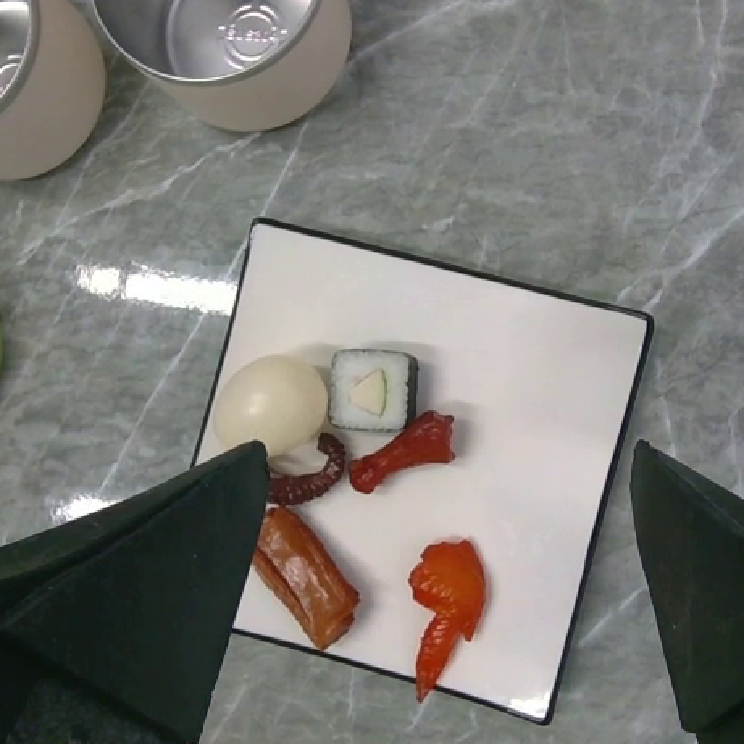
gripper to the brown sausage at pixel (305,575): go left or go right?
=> Left
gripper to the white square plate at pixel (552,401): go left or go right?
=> Right
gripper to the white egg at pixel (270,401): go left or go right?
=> Left
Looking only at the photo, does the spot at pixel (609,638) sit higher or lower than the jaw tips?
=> Lower
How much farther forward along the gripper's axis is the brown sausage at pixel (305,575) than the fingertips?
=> 4.8 centimetres
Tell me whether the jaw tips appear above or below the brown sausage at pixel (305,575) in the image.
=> Above
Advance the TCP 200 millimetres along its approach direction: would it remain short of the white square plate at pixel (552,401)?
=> No
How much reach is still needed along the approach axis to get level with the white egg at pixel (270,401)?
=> 10.5 centimetres
